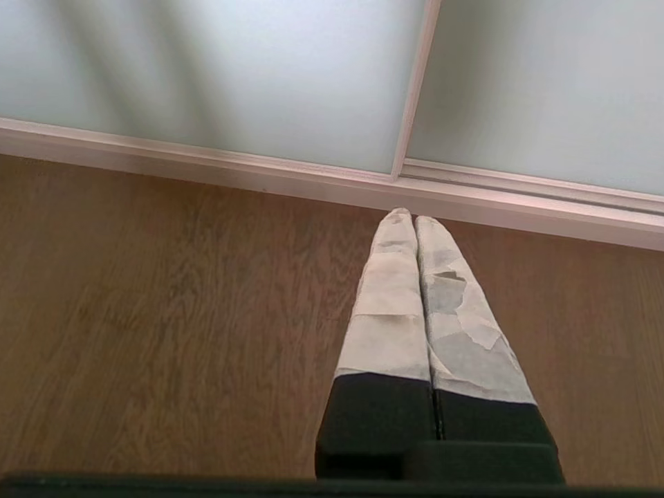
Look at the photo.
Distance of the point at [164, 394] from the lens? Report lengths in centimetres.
70cm
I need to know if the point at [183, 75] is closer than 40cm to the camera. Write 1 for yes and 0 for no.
0
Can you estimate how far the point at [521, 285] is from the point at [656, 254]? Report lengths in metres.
0.30m
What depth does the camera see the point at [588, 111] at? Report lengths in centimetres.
56cm
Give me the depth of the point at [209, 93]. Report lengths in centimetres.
68cm
